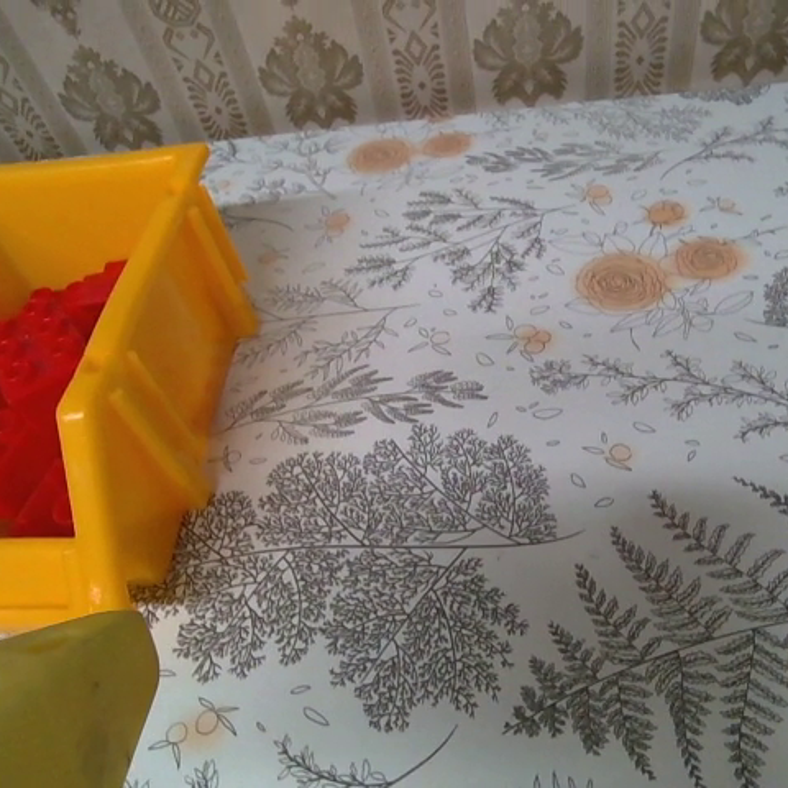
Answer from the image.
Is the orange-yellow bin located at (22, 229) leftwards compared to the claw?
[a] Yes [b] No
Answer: [a] Yes
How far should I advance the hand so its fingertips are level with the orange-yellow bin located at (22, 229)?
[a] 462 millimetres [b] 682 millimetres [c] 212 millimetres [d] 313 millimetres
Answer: [c] 212 millimetres
